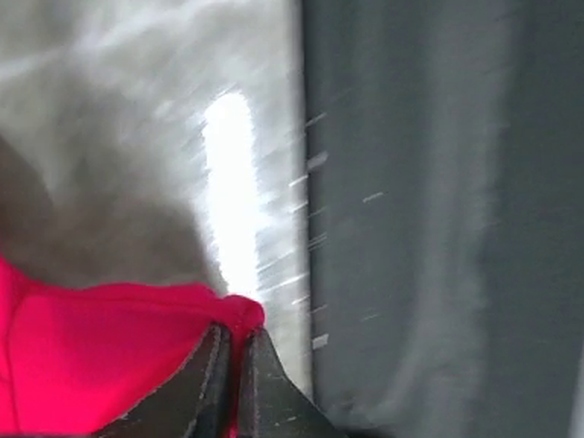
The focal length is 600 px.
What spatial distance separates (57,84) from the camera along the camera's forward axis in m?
0.156

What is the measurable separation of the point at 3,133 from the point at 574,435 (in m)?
0.259

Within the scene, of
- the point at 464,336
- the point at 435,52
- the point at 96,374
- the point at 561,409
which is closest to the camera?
the point at 96,374

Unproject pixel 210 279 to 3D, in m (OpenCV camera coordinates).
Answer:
(-0.026, 0.019, 0.187)

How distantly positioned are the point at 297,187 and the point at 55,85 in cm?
7.5

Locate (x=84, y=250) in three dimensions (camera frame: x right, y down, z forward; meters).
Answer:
(-0.061, 0.009, 0.171)

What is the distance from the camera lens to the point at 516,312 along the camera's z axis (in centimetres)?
22.5

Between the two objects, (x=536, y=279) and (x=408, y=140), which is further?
(x=536, y=279)

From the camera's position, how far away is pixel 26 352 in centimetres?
16.4

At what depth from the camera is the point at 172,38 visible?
0.530 feet

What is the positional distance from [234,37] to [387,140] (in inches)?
2.19

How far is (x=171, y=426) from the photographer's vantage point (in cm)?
8.1

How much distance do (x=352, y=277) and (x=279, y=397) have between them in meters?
0.110

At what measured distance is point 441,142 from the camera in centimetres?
19.2

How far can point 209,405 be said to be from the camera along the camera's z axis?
9.0 cm

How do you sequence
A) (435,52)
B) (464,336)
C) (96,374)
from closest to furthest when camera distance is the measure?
(96,374), (435,52), (464,336)

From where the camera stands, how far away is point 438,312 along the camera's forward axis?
0.702 ft

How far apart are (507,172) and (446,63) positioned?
0.146ft

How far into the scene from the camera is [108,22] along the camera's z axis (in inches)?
6.11

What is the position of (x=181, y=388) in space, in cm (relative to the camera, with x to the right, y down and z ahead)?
(-1.9, 2.8, 9.7)

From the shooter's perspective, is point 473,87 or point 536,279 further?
point 536,279

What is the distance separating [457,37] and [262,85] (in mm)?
60
